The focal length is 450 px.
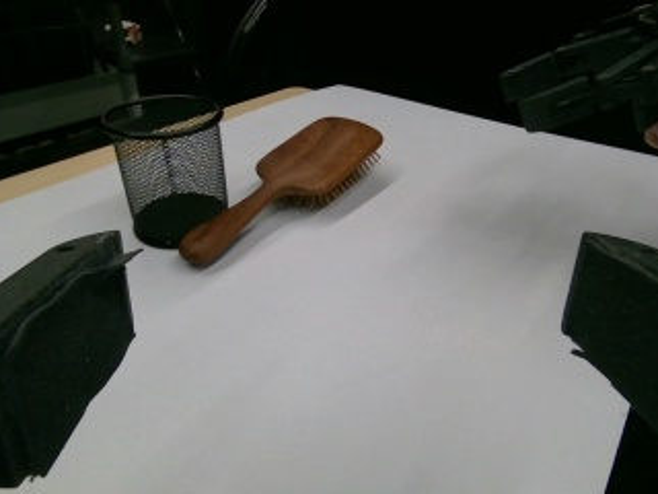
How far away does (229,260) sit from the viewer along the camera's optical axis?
1.138 ft

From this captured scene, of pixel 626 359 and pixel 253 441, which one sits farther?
pixel 253 441

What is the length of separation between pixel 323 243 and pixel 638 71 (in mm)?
237

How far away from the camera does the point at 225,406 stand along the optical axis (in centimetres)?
24.0

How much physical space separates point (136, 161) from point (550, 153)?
462 millimetres

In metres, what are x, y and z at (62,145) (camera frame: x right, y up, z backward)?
(-1.228, 0.470, -2.003)

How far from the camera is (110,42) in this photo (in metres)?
1.873

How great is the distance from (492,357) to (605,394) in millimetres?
62

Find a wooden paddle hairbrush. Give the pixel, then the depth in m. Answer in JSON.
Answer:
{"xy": [293, 173], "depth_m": 0.389}

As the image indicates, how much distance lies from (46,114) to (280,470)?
1793 millimetres

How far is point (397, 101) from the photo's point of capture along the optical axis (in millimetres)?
680

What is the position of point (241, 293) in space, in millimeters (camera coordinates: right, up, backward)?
(-62, -33, -316)

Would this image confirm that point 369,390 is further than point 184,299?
No

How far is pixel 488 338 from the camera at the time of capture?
28.9 centimetres

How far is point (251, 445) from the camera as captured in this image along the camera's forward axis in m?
0.223

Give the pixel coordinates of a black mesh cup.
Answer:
(169, 165)

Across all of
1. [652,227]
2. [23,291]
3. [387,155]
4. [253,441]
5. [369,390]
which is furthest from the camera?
[387,155]

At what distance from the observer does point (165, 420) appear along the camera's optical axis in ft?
0.761

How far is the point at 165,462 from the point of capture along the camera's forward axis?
213 mm
